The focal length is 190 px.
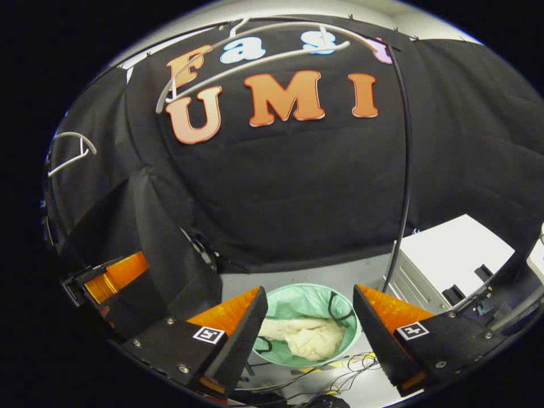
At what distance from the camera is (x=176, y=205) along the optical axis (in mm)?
960

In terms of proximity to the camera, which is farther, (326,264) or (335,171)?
(326,264)

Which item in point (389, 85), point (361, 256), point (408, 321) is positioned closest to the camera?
point (408, 321)

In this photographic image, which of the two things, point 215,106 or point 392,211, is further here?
point 392,211

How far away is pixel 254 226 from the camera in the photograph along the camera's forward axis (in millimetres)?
1036

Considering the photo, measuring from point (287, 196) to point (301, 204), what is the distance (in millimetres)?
90

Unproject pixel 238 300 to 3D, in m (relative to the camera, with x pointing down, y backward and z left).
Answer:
(0.085, -0.123, 0.030)

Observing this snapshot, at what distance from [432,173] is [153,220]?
179.4cm

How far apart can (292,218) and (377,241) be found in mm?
616

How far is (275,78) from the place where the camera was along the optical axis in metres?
0.713

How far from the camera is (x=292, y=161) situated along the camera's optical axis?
2.827ft

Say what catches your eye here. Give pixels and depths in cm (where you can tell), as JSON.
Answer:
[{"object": "black cable", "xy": [407, 173]}, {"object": "floor among loose wires", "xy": [338, 368]}, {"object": "green-lined laundry hamper", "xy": [307, 302]}, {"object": "pale ribbed equipment cabinet", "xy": [445, 261], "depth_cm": 37.5}]

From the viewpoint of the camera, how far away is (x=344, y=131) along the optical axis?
0.789 meters

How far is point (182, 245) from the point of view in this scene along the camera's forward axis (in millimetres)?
982

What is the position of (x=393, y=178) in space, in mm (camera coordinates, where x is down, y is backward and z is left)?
(-176, -859, -687)

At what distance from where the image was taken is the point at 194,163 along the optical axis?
89.6 centimetres

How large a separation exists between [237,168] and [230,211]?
273mm

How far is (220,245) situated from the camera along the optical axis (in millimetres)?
1101
